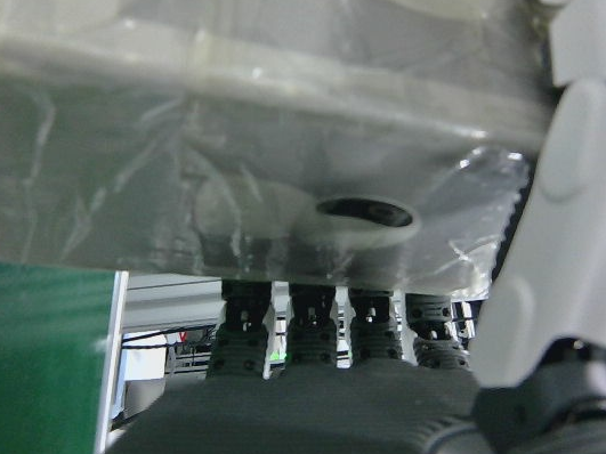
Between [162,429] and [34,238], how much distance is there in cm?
5.8

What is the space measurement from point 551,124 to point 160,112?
0.224ft

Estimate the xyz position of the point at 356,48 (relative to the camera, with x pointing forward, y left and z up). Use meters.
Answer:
(0.094, -0.010, 0.032)

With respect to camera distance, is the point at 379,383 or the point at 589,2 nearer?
the point at 589,2

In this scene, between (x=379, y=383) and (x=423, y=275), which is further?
(x=423, y=275)

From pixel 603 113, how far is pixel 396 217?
48mm

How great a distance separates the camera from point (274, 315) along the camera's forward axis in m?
0.18

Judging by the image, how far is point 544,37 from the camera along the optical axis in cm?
9.9

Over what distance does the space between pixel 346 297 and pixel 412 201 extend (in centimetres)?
7.7

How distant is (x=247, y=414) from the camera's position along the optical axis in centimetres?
10.5

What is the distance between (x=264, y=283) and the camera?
0.17 meters

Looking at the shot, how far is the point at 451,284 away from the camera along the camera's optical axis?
148 mm

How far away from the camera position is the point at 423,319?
0.17 m

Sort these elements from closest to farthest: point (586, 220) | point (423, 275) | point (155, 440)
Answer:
point (586, 220), point (155, 440), point (423, 275)

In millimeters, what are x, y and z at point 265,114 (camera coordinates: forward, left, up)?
(91, 6, 19)

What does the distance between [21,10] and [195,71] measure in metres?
0.03

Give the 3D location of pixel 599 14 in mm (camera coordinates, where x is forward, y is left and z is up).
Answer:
(84, -48, 35)

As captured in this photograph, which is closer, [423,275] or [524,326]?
[524,326]

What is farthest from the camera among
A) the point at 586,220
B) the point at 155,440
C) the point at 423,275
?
the point at 423,275

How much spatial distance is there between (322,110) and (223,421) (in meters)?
0.06

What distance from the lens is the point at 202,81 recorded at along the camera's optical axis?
0.09m

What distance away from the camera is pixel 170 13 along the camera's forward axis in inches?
3.57

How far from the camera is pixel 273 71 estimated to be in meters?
0.09
